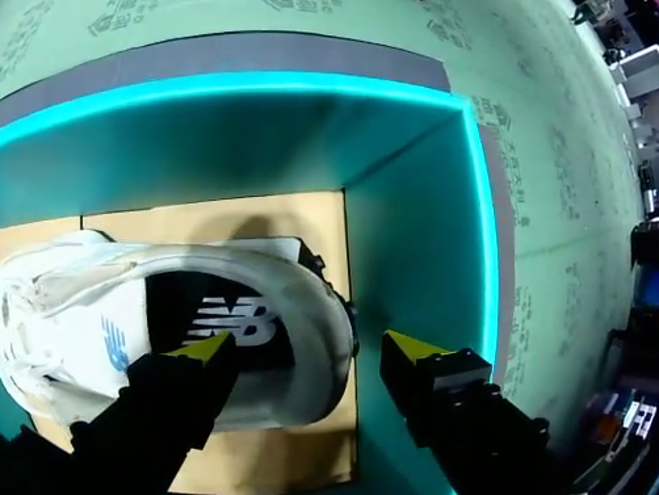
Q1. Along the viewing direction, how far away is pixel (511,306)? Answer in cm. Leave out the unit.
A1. 27.7

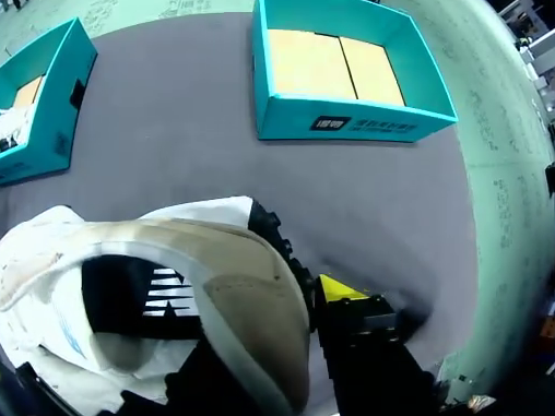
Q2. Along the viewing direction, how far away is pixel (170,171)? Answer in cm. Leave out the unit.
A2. 36.1

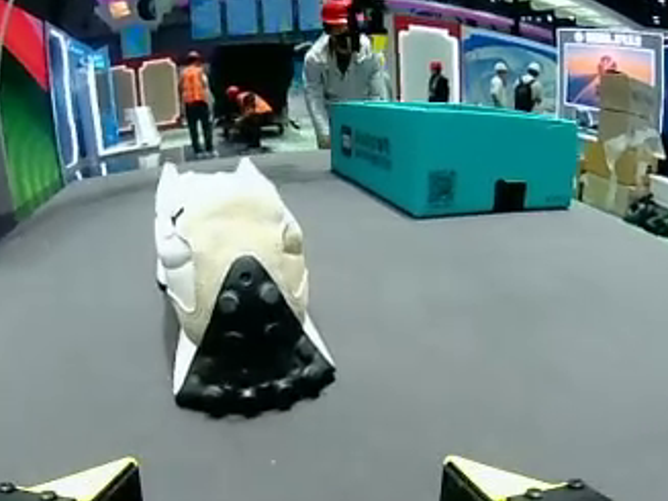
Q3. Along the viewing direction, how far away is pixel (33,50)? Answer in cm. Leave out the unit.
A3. 416.6

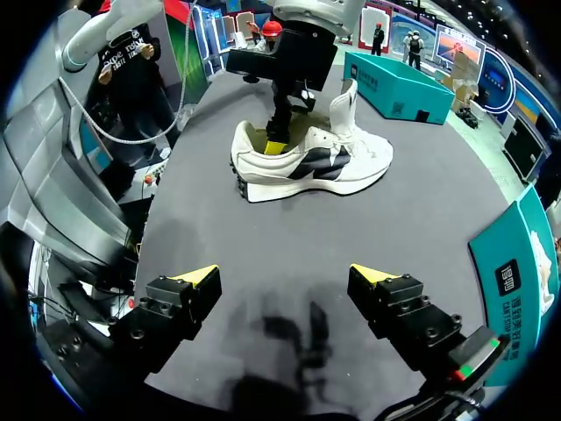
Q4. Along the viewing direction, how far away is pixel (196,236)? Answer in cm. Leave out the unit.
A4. 27.1

